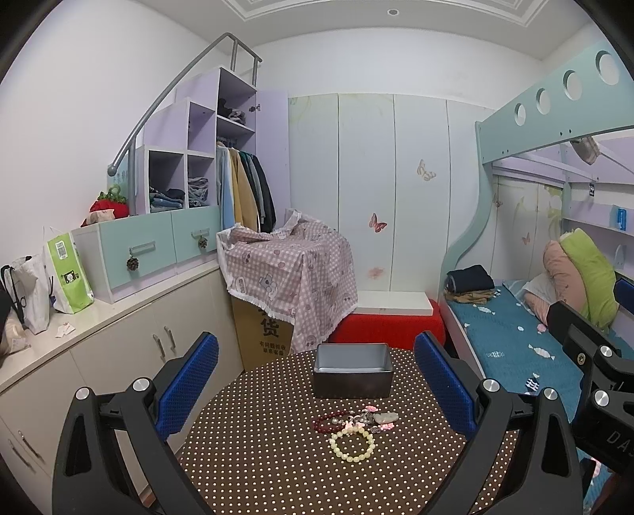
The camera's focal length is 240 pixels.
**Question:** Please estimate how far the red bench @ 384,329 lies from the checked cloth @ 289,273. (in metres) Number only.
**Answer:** 0.79

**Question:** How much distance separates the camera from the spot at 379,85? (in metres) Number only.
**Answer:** 1.40

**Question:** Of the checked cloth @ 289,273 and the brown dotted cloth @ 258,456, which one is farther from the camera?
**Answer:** checked cloth

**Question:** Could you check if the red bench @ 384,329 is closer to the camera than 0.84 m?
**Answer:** No.

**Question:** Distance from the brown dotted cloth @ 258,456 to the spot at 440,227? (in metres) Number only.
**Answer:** 1.70

